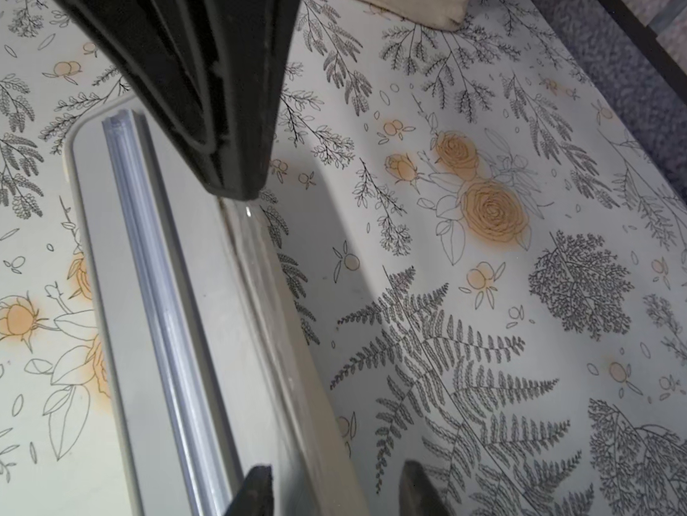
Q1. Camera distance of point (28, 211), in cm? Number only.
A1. 19.3

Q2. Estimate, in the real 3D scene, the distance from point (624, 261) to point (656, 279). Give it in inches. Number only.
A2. 0.8

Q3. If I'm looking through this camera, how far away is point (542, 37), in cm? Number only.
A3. 31.9

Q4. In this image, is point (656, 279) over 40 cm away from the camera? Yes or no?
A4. No

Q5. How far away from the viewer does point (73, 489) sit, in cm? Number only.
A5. 15.5

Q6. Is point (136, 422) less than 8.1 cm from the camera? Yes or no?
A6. No

